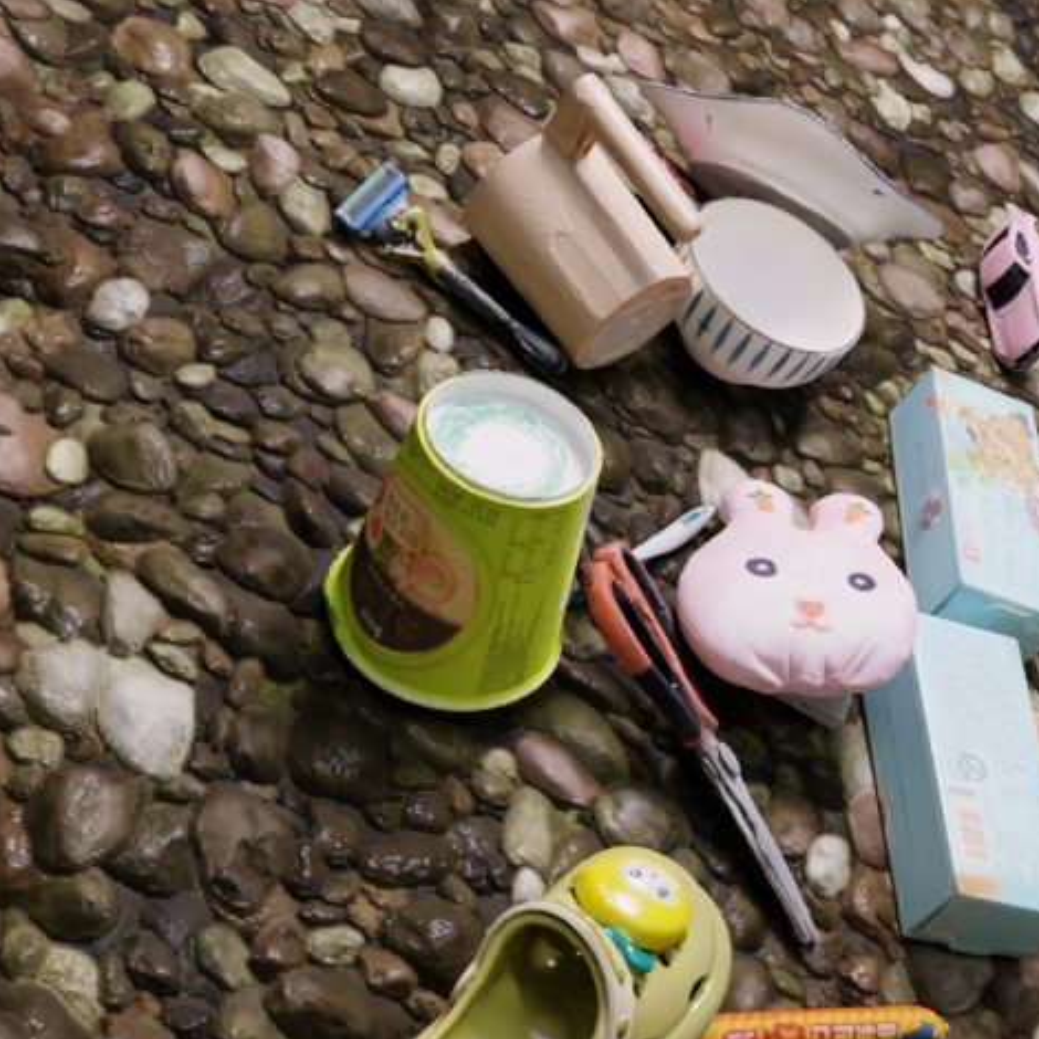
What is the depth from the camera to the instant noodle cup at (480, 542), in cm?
89.3
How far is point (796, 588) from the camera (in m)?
1.003
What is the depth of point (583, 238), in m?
1.038
